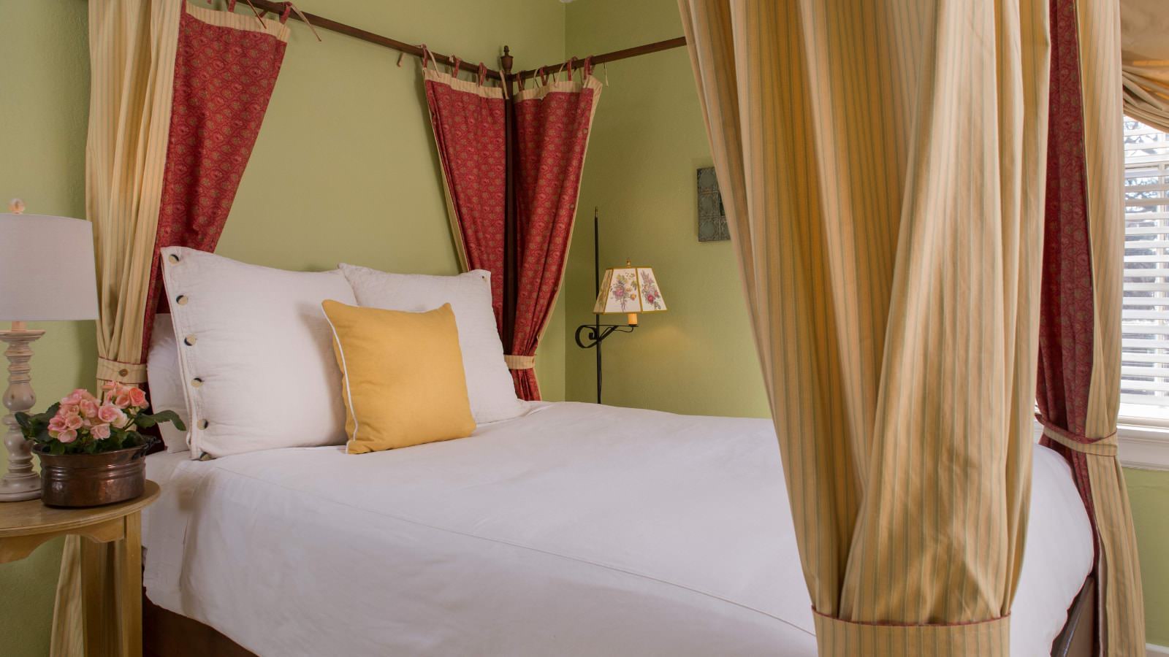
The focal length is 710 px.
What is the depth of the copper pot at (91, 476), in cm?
167.6
